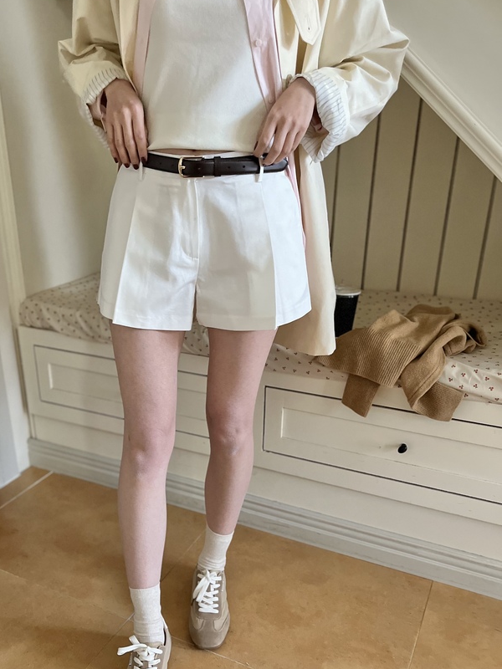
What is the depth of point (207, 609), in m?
1.424
